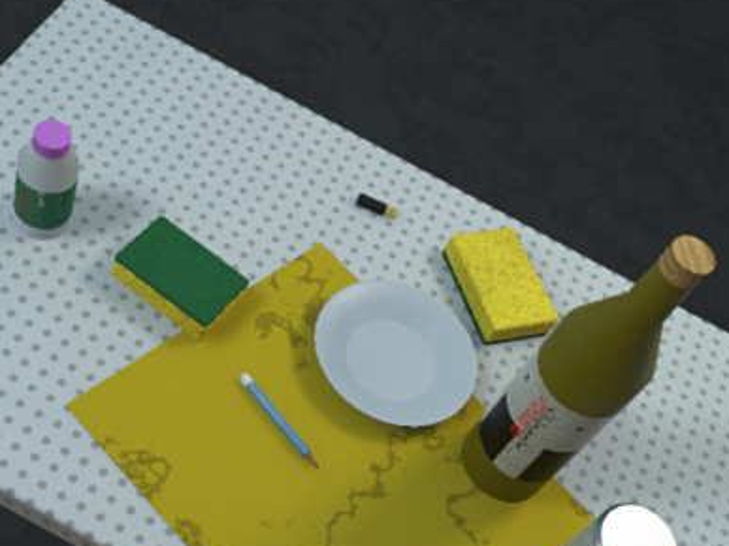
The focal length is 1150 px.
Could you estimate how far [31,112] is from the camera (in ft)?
3.419

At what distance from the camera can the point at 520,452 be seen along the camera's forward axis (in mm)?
897

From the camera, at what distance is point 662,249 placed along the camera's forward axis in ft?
7.028

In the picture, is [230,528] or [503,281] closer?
[230,528]

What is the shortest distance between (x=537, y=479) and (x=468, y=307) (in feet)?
0.648

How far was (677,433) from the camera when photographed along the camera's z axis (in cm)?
105.7

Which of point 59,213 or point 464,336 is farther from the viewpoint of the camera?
point 464,336

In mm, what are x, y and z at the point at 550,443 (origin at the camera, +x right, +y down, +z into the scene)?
(141, 129, 875)

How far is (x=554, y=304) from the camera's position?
1.103 meters

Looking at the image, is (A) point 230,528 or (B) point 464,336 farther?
(B) point 464,336

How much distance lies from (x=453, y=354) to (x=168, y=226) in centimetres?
27.2

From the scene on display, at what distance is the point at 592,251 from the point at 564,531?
1180mm

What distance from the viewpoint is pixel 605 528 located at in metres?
0.824

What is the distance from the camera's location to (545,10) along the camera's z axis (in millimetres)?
2452

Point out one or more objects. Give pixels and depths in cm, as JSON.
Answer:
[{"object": "pen", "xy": [277, 418], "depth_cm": 92.4}, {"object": "sponge", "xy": [179, 277], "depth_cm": 94.9}]

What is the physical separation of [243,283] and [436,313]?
0.179m

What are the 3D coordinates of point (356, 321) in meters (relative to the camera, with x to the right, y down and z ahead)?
(-0.007, 0.042, 1.009)

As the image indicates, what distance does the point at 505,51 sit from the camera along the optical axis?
7.660 feet
